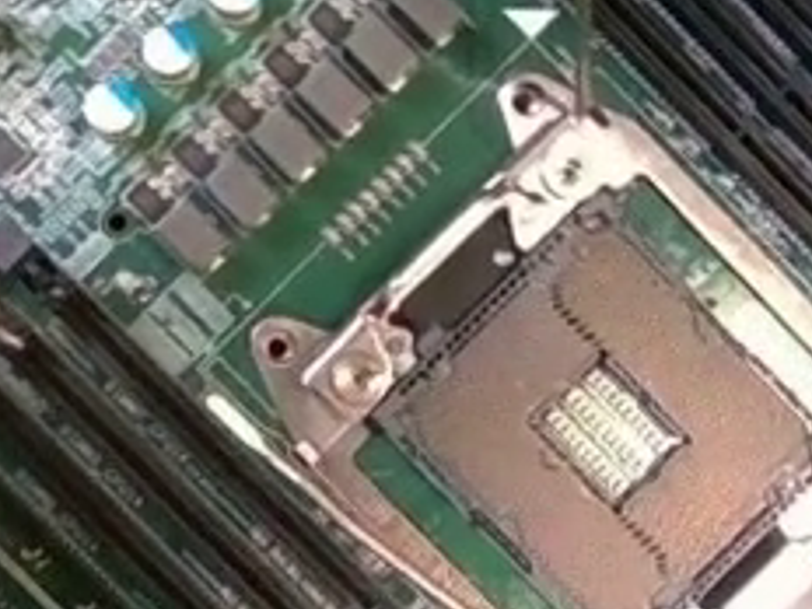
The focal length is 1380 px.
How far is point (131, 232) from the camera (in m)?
0.22
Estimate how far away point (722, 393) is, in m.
0.22
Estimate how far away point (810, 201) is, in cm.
22.0
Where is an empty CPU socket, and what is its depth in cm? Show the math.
Location: (607, 421)
Edge pixels: (480, 301), (737, 559)
Apparent size = sqrt((737 - 480)^2 + (559 - 301)^2) = 364 px
True size ≈ 5.9 cm
Distance from the camera = focal length * true size / apparent size = 1380 * 5.9 / 364 = 22.4 cm
